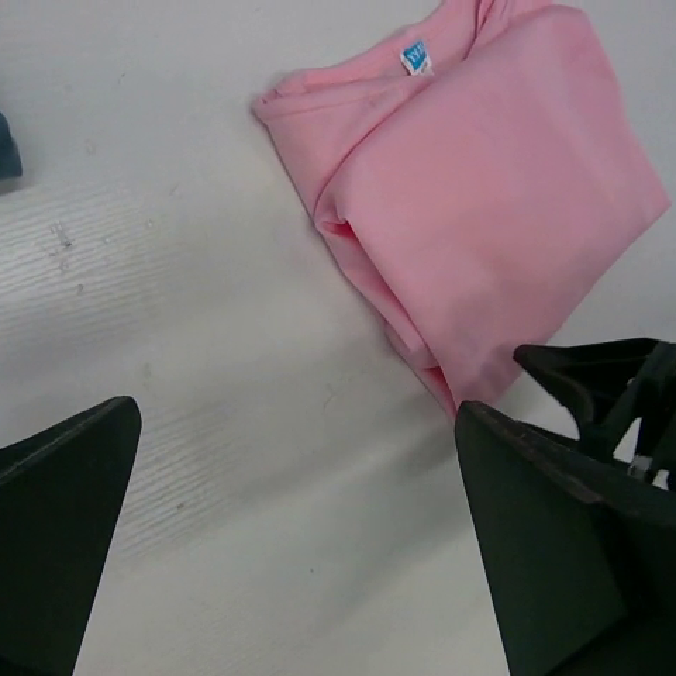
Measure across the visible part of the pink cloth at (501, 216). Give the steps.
True span ≈ 21.8 cm
Edge pixels: (402, 30), (559, 326)
Apparent span = √((559 - 402)² + (326 - 30)²) = 335 px
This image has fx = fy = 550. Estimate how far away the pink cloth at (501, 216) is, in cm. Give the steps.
Distance = focal length × true span / apparent span = 550 × 21.8 / 335 = 35.8 cm
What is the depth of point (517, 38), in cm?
35.3
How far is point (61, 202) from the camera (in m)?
0.26
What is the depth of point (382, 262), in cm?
30.4
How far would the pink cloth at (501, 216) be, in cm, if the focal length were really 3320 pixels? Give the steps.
Distance = focal length × true span / apparent span = 3320 × 21.8 / 335 = 216.0 cm
